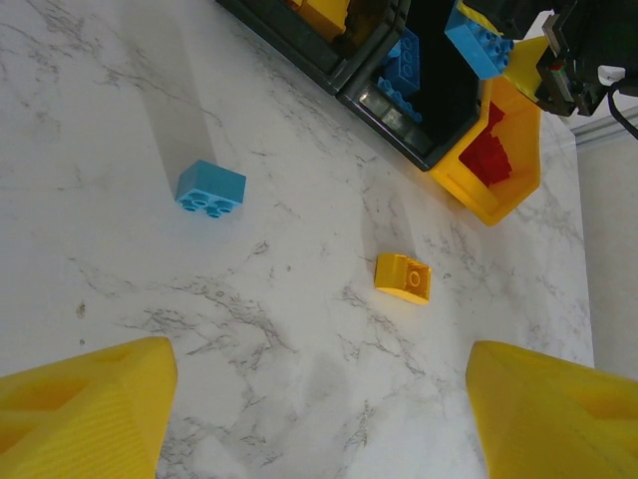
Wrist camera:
Prompt: From the viewpoint of someone looking back toward the camera, is the loose blue brick seen at (211, 188) on their right or left?
Response: right

Prompt: If the camera's view of one object were obstructed by the other after lining them up, which would be doing the obstructing, the loose yellow brick seen at (403, 276) or the loose blue brick seen at (211, 188)?
Response: the loose blue brick

Prompt: Scanning the photo from right to left, which object comes up first: the loose blue brick seen at (211, 188) or the loose yellow brick seen at (403, 276)?
Response: the loose yellow brick

